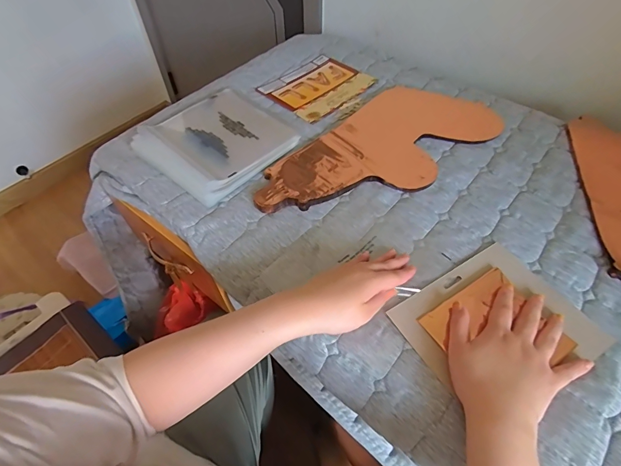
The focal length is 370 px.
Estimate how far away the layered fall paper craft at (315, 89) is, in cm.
74.4
